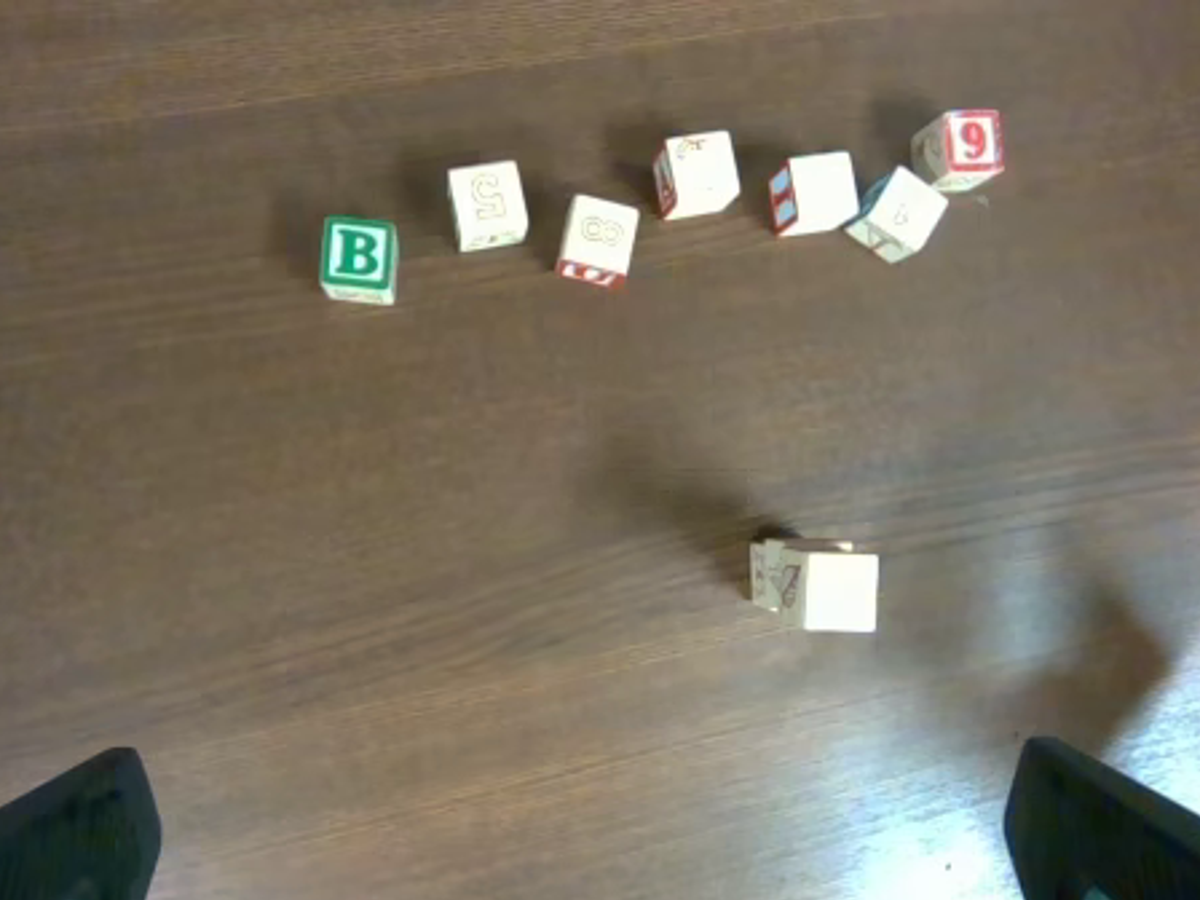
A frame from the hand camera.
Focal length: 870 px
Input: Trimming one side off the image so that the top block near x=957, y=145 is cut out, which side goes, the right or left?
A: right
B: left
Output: A
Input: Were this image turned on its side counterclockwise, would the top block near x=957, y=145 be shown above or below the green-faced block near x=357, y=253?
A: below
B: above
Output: B
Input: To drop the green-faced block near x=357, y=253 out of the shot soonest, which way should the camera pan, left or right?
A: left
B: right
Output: B
